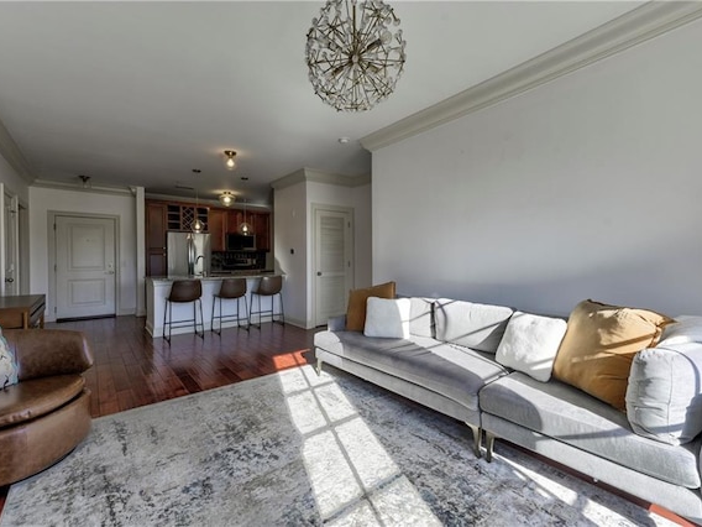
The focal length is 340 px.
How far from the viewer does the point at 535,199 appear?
2.80 metres

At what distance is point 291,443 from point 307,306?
3472 millimetres

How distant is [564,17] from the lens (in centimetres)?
216

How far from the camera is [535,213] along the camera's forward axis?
2.80 metres

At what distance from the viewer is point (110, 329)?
5.45 m

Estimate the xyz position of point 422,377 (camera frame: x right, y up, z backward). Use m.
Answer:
(0.49, -0.80, -2.40)

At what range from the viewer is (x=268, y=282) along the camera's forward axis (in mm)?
5592

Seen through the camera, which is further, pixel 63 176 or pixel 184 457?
pixel 63 176

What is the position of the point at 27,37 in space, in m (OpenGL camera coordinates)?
(-2.12, 1.48, -2.15)

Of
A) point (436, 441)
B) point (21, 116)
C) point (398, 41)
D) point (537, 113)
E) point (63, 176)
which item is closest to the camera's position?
point (398, 41)

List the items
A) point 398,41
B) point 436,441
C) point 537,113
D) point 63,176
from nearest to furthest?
point 398,41
point 436,441
point 537,113
point 63,176

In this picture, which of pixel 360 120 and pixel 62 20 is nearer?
pixel 62 20

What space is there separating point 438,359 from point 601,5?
243cm

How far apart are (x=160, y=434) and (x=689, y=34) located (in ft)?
13.7

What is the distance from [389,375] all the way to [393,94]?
2.42 m

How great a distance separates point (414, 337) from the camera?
315 cm

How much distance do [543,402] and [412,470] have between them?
2.67 ft

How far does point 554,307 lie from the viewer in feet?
8.89

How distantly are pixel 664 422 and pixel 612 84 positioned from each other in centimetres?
214

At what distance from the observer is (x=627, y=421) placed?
5.48ft

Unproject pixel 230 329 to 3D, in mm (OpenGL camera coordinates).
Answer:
(-1996, -1090, -5508)

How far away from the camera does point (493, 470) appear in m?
1.94

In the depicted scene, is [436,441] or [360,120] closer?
[436,441]
